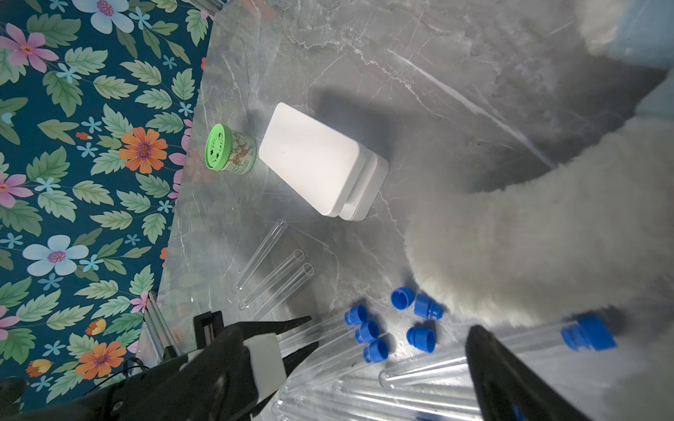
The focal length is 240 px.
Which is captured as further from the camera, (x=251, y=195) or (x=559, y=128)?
(x=251, y=195)

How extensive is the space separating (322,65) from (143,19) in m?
0.534

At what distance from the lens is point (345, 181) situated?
0.196m

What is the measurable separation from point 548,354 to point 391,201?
0.146 m

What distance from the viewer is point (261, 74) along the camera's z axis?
414mm

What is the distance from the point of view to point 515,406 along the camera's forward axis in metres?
0.069

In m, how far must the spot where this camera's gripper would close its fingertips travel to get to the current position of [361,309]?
0.135

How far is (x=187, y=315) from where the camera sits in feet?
1.579

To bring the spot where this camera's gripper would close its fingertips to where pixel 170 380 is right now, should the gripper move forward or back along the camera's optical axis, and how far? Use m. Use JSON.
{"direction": "back", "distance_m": 0.021}

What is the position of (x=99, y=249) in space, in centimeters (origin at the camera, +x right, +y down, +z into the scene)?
(-59.8, 10.0, 56.9)

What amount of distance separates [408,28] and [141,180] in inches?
27.16

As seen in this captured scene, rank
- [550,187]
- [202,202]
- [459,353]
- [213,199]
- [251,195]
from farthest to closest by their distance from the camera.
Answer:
[202,202] > [213,199] > [251,195] > [459,353] > [550,187]

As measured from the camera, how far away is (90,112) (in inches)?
20.12

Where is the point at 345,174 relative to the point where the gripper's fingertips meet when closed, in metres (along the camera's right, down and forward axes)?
(-0.002, -0.075, 0.101)

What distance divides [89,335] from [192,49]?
28.42 inches

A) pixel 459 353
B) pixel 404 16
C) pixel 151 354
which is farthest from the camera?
pixel 151 354

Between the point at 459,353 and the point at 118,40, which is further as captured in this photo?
the point at 118,40

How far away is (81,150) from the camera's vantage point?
51.5cm

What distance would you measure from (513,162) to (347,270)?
0.170 m

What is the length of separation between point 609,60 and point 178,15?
0.798 metres

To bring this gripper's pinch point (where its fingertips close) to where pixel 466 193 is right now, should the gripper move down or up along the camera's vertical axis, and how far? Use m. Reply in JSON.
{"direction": "up", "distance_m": 0.059}

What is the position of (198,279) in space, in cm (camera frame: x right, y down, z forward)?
(-29.6, 13.8, 46.7)

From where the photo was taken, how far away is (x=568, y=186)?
14.9cm

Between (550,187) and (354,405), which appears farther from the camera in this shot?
(354,405)

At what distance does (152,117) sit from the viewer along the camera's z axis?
0.583 meters

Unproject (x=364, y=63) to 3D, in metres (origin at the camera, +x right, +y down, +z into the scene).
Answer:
(0.019, -0.151, 0.269)

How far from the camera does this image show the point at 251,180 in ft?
1.278
